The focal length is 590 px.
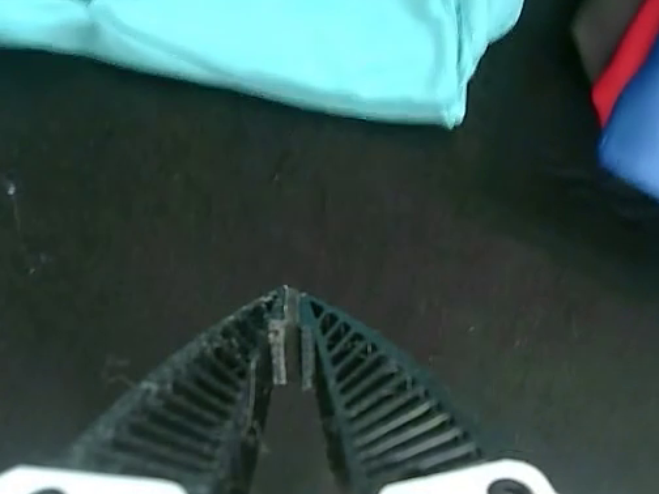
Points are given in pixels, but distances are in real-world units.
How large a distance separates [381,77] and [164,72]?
0.090m

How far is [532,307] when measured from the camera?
282 mm

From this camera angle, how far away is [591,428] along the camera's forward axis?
30.0cm

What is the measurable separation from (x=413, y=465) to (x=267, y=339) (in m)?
0.040

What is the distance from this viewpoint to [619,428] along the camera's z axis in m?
0.302

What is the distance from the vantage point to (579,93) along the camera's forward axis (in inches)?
10.14

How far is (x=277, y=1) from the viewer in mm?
236

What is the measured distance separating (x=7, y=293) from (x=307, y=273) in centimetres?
13.3

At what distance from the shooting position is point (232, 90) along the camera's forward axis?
0.247m

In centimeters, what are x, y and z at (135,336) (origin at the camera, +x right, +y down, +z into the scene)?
(-8.8, 4.0, 27.1)

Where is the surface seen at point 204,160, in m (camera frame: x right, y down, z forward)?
(-0.054, -0.037, 0.252)

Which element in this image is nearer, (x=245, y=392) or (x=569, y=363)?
(x=245, y=392)

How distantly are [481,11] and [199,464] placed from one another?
216mm

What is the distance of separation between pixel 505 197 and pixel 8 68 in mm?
219

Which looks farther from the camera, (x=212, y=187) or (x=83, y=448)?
(x=212, y=187)

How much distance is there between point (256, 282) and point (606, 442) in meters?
0.190

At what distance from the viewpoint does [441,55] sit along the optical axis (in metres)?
0.243

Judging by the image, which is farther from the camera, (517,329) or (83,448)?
(517,329)

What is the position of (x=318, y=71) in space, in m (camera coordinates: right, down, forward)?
(-0.005, -0.073, 0.243)

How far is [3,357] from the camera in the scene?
269 millimetres

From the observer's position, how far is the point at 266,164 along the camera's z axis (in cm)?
25.5
